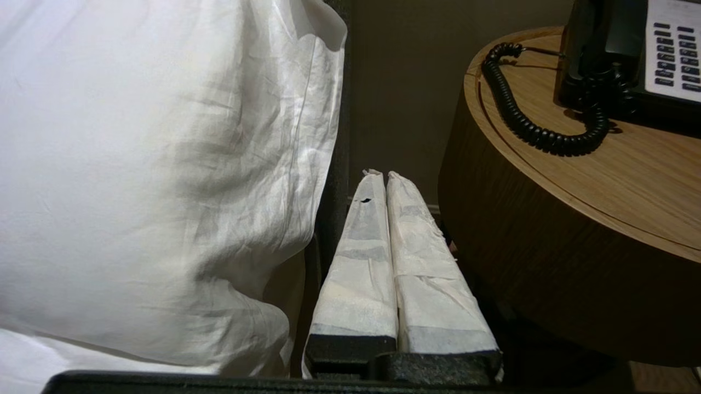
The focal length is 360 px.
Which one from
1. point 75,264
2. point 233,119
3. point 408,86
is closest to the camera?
point 75,264

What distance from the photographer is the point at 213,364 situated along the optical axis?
0.216 m

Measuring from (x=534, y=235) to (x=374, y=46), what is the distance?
463 mm

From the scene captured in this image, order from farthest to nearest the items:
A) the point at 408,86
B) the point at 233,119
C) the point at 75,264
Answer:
the point at 408,86, the point at 233,119, the point at 75,264

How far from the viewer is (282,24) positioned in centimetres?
32.4

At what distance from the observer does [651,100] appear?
1.101 feet

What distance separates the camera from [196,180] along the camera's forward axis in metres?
0.222

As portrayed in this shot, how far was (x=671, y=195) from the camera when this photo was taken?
0.292 m

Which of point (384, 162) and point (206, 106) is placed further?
point (384, 162)

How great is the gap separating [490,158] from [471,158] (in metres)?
0.033

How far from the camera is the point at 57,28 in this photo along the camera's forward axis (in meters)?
0.240

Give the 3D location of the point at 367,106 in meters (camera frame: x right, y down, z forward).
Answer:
(0.028, -0.201, 0.732)

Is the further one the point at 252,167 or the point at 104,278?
the point at 252,167

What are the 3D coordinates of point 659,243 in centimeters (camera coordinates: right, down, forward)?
(21.5, 2.8, 25.0)

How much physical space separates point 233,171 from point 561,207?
251 mm

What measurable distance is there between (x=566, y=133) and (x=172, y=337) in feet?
1.214

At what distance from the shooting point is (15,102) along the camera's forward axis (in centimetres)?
21.2

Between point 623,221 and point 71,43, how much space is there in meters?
0.411

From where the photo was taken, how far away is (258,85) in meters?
0.299

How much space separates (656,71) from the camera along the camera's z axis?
1.139 ft

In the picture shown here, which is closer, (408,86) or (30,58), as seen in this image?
(30,58)

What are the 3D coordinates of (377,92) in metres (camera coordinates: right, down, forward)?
(0.047, -0.222, 0.705)

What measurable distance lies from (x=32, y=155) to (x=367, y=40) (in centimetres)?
54.1
